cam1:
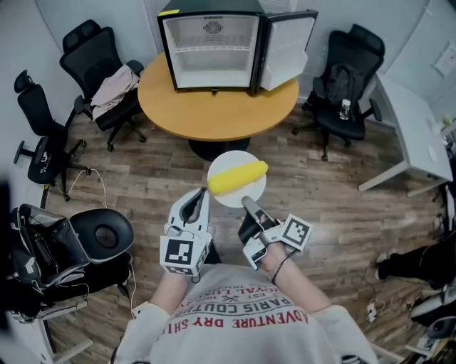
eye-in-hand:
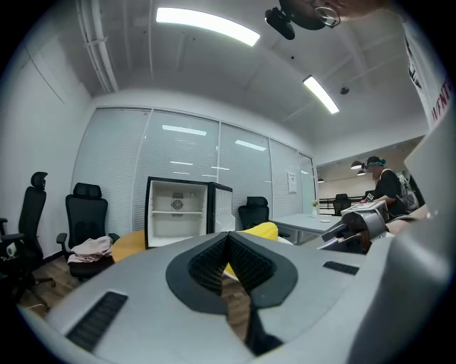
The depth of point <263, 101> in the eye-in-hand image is 233.1 centimetres.
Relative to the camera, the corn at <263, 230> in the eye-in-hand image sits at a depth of 18.7 centimetres.
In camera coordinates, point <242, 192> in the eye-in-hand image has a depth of 162.1 centimetres.
